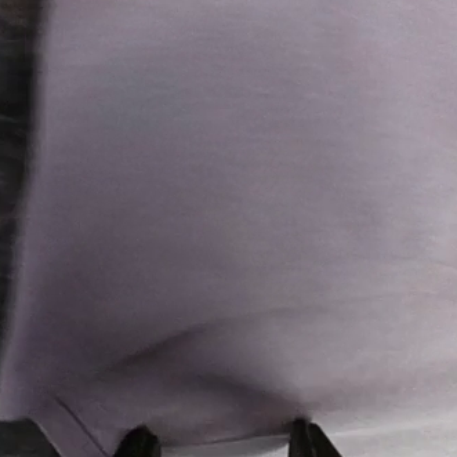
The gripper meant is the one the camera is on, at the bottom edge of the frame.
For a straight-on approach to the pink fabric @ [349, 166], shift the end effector 2.1 centimetres right and 5.9 centimetres up.
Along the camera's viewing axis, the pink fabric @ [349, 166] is 8.0 centimetres out.
